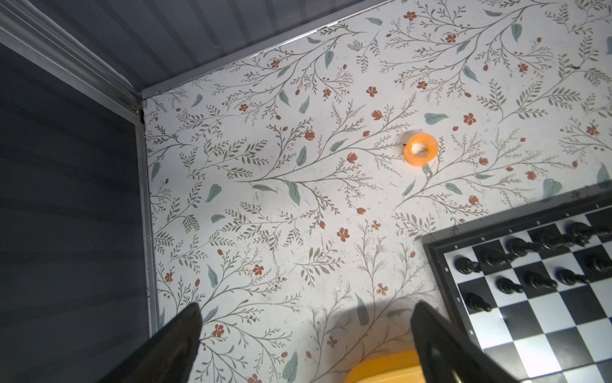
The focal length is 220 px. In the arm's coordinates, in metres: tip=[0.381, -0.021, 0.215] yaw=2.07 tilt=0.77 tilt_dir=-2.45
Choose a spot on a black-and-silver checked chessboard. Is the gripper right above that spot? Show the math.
Black-and-silver checked chessboard: at (545, 331)
Where the gripper would land: (331, 277)
Gap right in the image ≈ 0.222 m
Gap up in the image ≈ -0.050 m
Image right, in the arm's axes = (cos(yaw), sin(yaw)) = (cos(2.07), sin(2.07)) = (-0.479, 0.878)
Image up, in the arm's axes = (-sin(yaw), cos(yaw)) = (-0.878, -0.479)
Move = gap right × image right + gap up × image up = 0.222 × (-0.479, 0.878) + (-0.050) × (-0.878, -0.479) = (-0.062, 0.219) m
Goal = tip + move = (0.381, -0.021) + (-0.062, 0.219) = (0.319, 0.198) m
Distance to move = √((-0.062)² + 0.219²) = 0.228 m
Lined up (within 0.02 m)? 0.228 ≥ 0.02, so no
